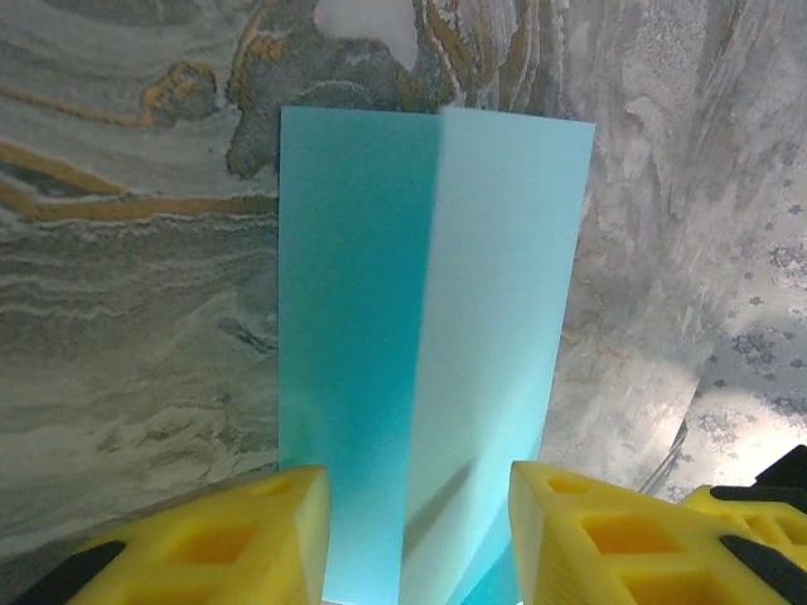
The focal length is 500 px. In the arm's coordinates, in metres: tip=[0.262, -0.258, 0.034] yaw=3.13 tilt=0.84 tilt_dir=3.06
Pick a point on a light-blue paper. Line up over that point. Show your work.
Light-blue paper: pixel (430, 226)
Where the gripper would land: (416, 489)
Offset right in the image ≈ 0.003 m
Offset up in the image ≈ 0.051 m
Image right, in the arm's axes = (cos(yaw), sin(yaw)) = (cos(3.13), sin(3.13)) = (-1.000, 0.012)
Image up, in the arm's axes = (-sin(yaw), cos(yaw)) = (-0.012, -1.000)
Move = offset right × image right + offset up × image up = 0.003 × (-1.000, 0.012) + 0.051 × (-0.012, -1.000) = (-0.004, -0.051) m
Target = tip + move = (0.262, -0.258) + (-0.004, -0.051) = (0.258, -0.309) m
Length of the move = √((-0.004)² + (-0.051)²) = 0.051 m
Lined up before the move (within 0.02 m)? 0.051 ≥ 0.02, so no
